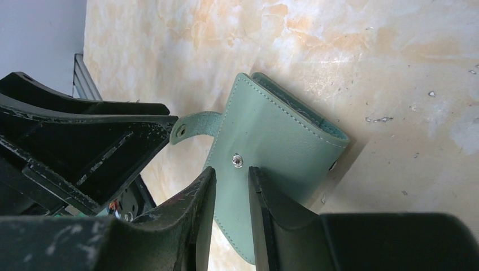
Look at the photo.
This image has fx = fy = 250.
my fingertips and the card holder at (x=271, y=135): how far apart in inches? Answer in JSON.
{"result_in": 1.3}
